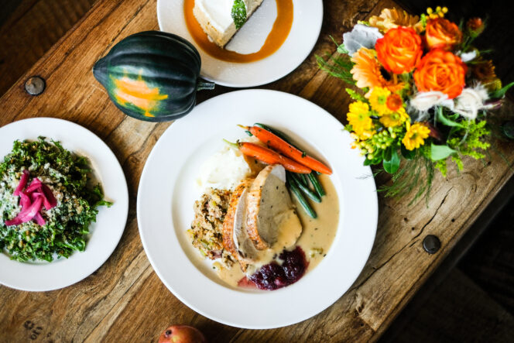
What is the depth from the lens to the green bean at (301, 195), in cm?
95.0
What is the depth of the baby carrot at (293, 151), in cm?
94.0
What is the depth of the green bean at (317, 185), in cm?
94.9
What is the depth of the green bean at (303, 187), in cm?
95.2
